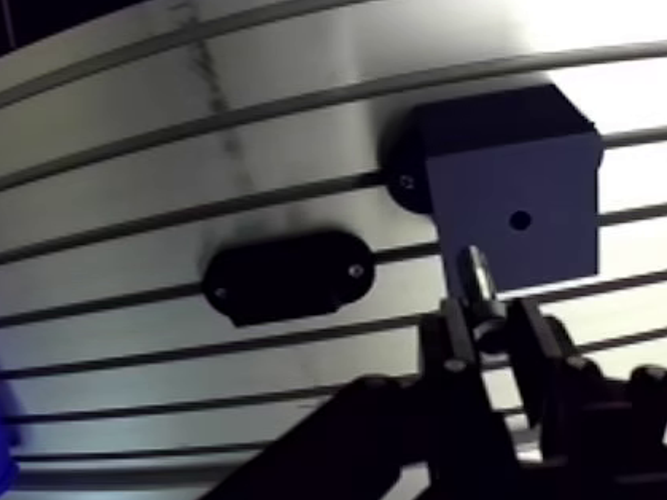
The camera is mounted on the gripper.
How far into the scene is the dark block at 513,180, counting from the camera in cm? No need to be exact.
25 cm
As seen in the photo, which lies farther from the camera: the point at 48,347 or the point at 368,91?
The point at 48,347
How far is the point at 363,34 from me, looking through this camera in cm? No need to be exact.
29 cm
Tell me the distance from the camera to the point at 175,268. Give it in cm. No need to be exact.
37 cm
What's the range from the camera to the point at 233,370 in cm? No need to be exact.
41 cm
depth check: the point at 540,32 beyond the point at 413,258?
No
